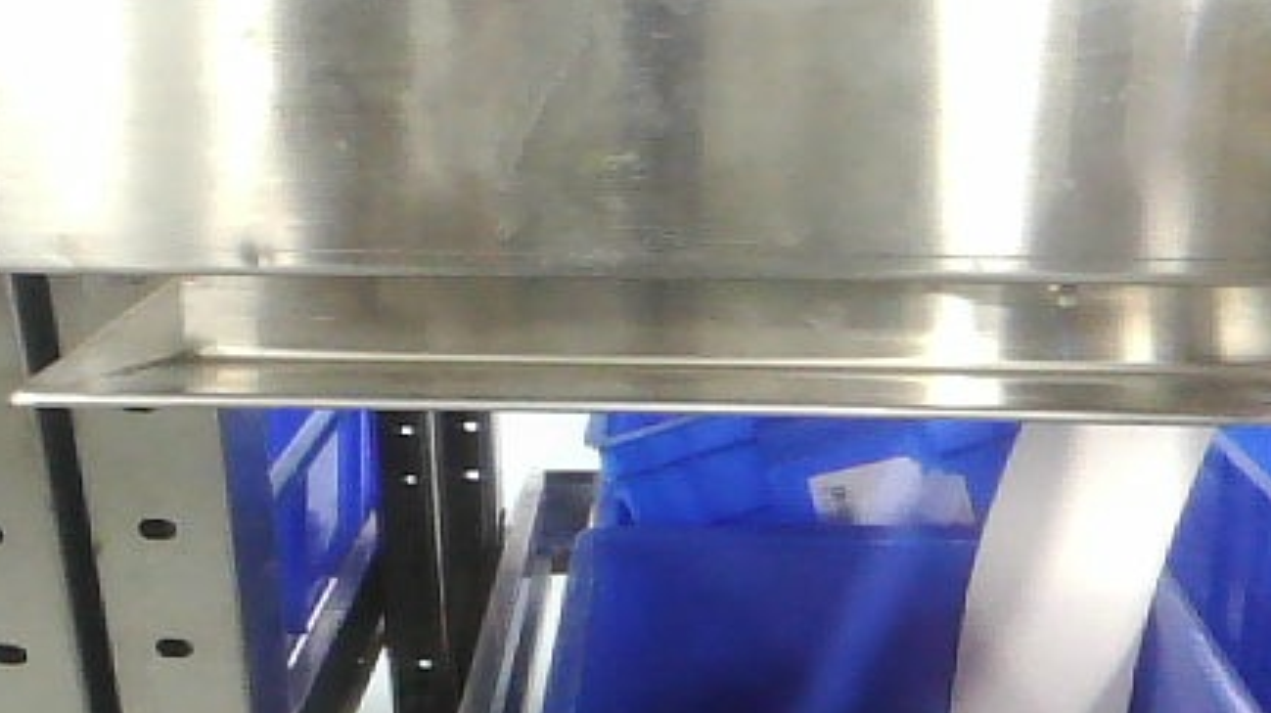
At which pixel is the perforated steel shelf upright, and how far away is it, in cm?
(86, 617), 51.0 cm
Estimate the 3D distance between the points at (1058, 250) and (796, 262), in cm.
5.3
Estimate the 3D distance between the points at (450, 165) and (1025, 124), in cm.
11.8
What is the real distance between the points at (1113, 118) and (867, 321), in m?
0.073
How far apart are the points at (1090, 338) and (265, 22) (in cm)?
19.7
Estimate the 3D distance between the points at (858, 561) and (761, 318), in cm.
60.0
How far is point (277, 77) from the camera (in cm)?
29.9
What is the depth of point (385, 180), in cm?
30.3
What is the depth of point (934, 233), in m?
0.297
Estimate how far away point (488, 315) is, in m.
0.342
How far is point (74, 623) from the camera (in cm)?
50.6
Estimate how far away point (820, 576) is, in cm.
90.7
